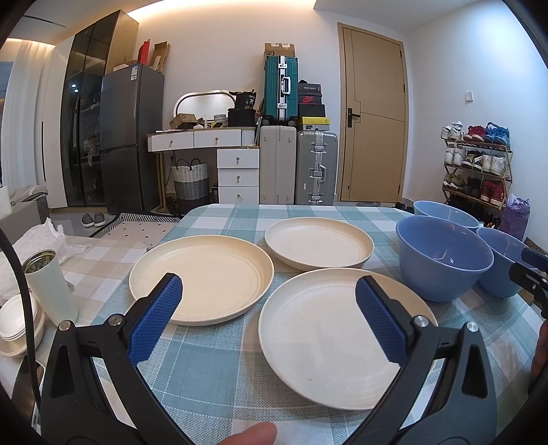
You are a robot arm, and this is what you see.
Q: How far is the spot at column 111, row 101 from where the picture was taken? Round it. Write numbers in words.
A: One hundred seventy-six centimetres
Q: Length of the straight line joining the spot at column 243, row 127 and the spot at column 306, row 203? Round it. Write numbers in words.
A: One hundred eight centimetres
Q: i need the depth for the spot at column 306, row 203
Round it. Write numbers in words.
A: Two hundred thirty-four centimetres
